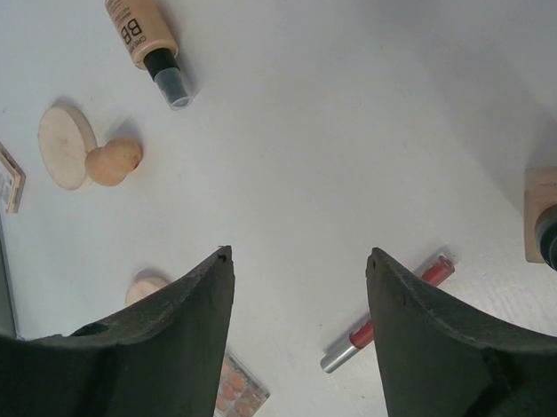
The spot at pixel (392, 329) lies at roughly 10.5 cm from the camera.
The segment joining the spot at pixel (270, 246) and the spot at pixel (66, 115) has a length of 26.3 cm.
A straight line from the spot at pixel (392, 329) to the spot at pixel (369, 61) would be 18.1 cm long.
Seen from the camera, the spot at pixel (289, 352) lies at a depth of 32.6 cm.
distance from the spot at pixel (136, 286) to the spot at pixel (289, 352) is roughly 18.1 cm
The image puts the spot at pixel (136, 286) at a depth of 40.6 cm.
